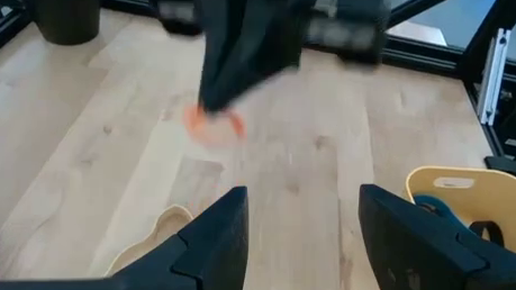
Euclidean distance to the yellow bin at (486, 195) from fingertips (centimeters):
36.4
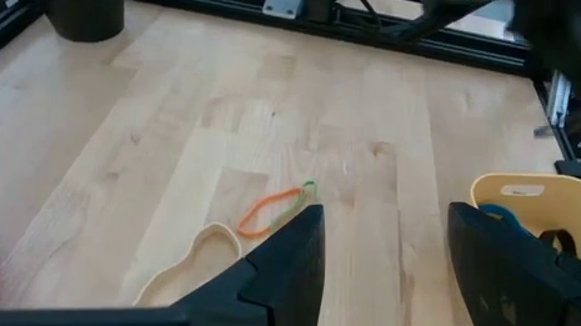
Euclidean distance to the yellow bin at (556, 202) from fingertips (centimeters):
35.7
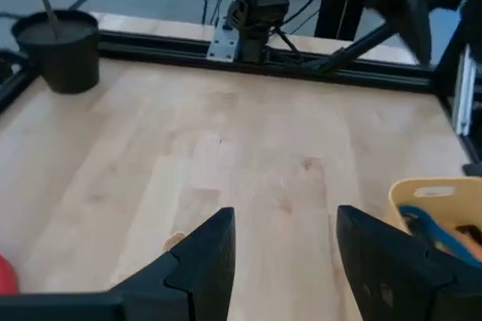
Euclidean distance to the yellow bin at (468, 200) from fingertips (centimeters):
36.5
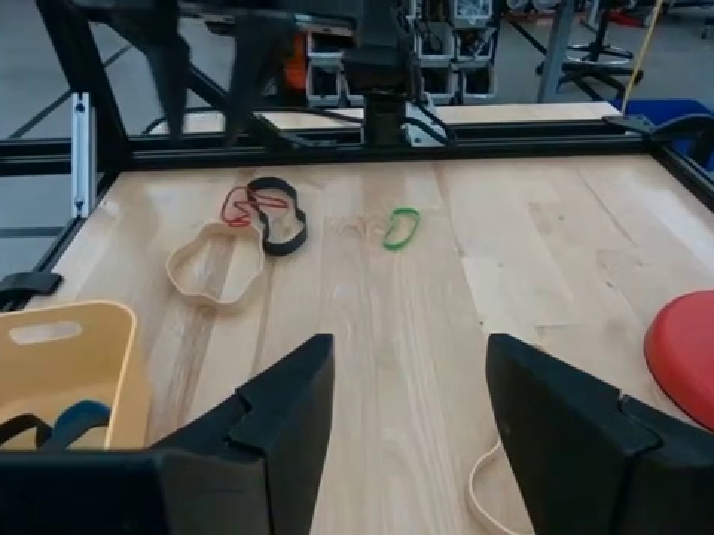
Euclidean distance to the yellow bin at (8, 364) from fingertips (centimeters):
35.1
